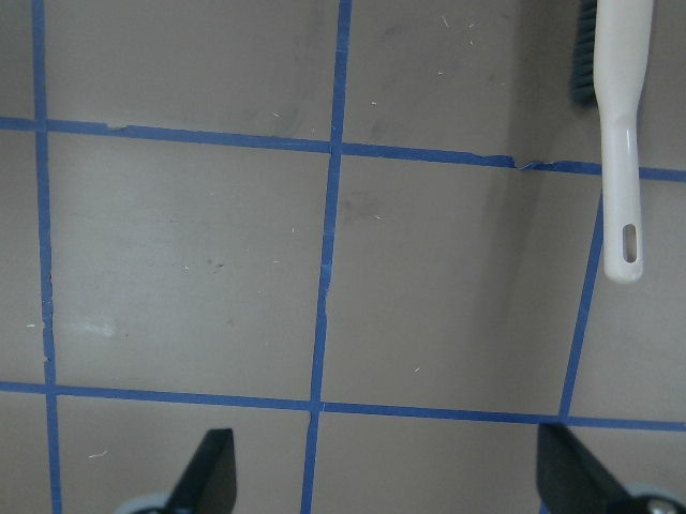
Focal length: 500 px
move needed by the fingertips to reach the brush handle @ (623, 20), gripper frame Right: 18.4 centimetres; up: 20.6 centimetres; forward: 21.7 centimetres
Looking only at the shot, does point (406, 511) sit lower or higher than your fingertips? Lower
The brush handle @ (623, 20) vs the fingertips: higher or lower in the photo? Higher
